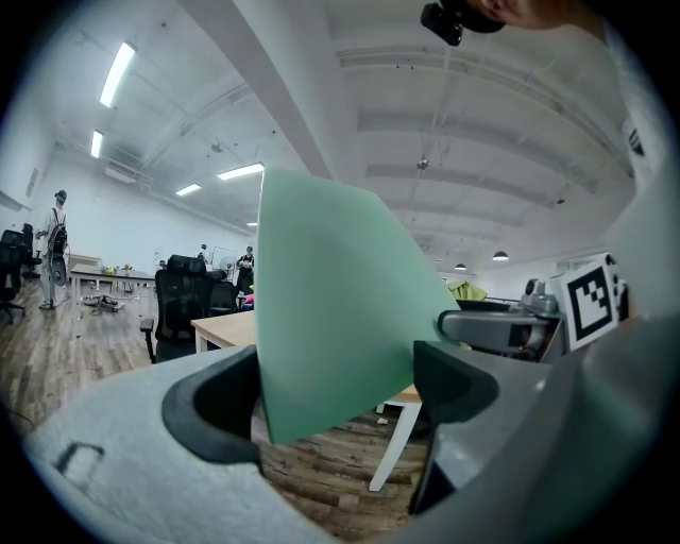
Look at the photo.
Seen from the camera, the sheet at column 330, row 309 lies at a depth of 10.8 cm.
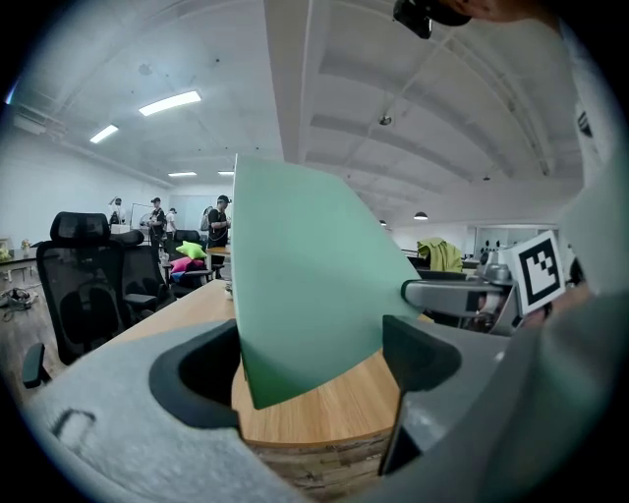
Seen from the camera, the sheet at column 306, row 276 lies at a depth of 11.2 cm.
